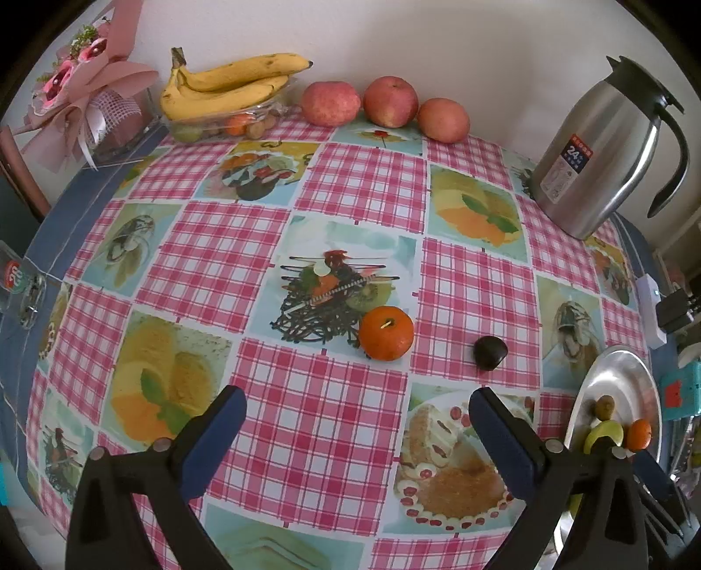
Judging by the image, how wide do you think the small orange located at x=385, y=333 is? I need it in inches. 1.4 inches
